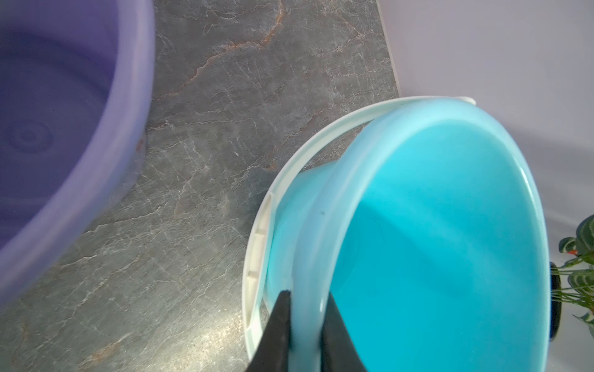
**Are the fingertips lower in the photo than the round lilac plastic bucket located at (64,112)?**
Yes.

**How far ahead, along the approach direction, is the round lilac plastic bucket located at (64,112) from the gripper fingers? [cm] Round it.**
The round lilac plastic bucket located at (64,112): 13 cm.

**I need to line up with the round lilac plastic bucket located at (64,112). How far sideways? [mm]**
213 mm left to line up with the round lilac plastic bucket located at (64,112).

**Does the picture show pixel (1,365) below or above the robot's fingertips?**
In the picture, pixel (1,365) is below the robot's fingertips.

